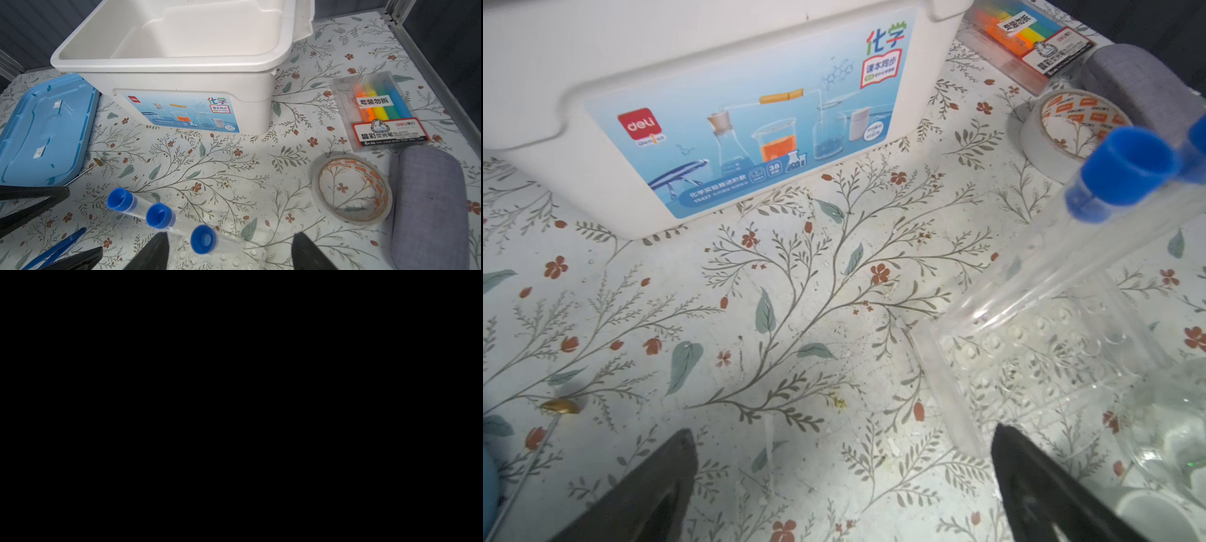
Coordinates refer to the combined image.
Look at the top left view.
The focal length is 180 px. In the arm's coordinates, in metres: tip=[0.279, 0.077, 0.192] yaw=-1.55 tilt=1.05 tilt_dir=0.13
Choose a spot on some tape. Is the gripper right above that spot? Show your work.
Tape: pixel (377, 189)
Going straight down, the gripper lands at: (253, 254)
Error right in the picture ≈ 0.175 m
Error up in the picture ≈ 0.067 m
Picture right, in the arm's axes = (cos(yaw), sin(yaw)) = (cos(-1.55), sin(-1.55)) = (0.021, -1.000)
Picture up, in the arm's axes = (-sin(yaw), cos(yaw)) = (1.000, 0.021)
Move = error right · picture right + error up · picture up = 0.175 · (0.021, -1.000) + 0.067 · (1.000, 0.021) = (0.071, -0.174) m
New position = tip + move = (0.279, 0.077) + (0.071, -0.174) = (0.350, -0.097) m
Distance to move = √(0.071² + (-0.174)²) = 0.188 m
Lined up (within 0.02 m)? 0.188 ≥ 0.02, so no
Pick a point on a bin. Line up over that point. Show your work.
Bin: pixel (164, 64)
Going straight down, the gripper lands at: (253, 254)
Error right in the picture ≈ -0.070 m
Error up in the picture ≈ 0.160 m
Picture right, in the arm's axes = (cos(yaw), sin(yaw)) = (cos(-1.55), sin(-1.55)) = (0.021, -1.000)
Picture up, in the arm's axes = (-sin(yaw), cos(yaw)) = (1.000, 0.021)
Move = error right · picture right + error up · picture up = -0.070 · (0.021, -1.000) + 0.160 · (1.000, 0.021) = (0.159, 0.073) m
New position = tip + move = (0.279, 0.077) + (0.159, 0.073) = (0.438, 0.150) m
Distance to move = √(0.159² + 0.073²) = 0.175 m
Lined up to begin with (within 0.02 m)? 0.175 ≥ 0.02, so no
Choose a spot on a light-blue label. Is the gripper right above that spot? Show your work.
Light-blue label: pixel (183, 113)
Going straight down, the gripper lands at: (253, 254)
Error right in the picture ≈ -0.094 m
Error up in the picture ≈ 0.188 m
Picture right, in the arm's axes = (cos(yaw), sin(yaw)) = (cos(-1.55), sin(-1.55)) = (0.021, -1.000)
Picture up, in the arm's axes = (-sin(yaw), cos(yaw)) = (1.000, 0.021)
Move = error right · picture right + error up · picture up = -0.094 · (0.021, -1.000) + 0.188 · (1.000, 0.021) = (0.186, 0.098) m
New position = tip + move = (0.279, 0.077) + (0.186, 0.098) = (0.465, 0.175) m
Distance to move = √(0.186² + 0.098²) = 0.210 m
Lined up (within 0.02 m)? 0.210 ≥ 0.02, so no
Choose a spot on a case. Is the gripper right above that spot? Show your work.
Case: pixel (427, 211)
Going straight down, the gripper lands at: (253, 254)
Error right in the picture ≈ 0.200 m
Error up in the picture ≈ 0.034 m
Picture right, in the arm's axes = (cos(yaw), sin(yaw)) = (cos(-1.55), sin(-1.55)) = (0.021, -1.000)
Picture up, in the arm's axes = (-sin(yaw), cos(yaw)) = (1.000, 0.021)
Move = error right · picture right + error up · picture up = 0.200 · (0.021, -1.000) + 0.034 · (1.000, 0.021) = (0.038, -0.199) m
New position = tip + move = (0.279, 0.077) + (0.038, -0.199) = (0.317, -0.122) m
Distance to move = √(0.038² + (-0.199)²) = 0.203 m
Lined up (within 0.02 m)? 0.203 ≥ 0.02, so no
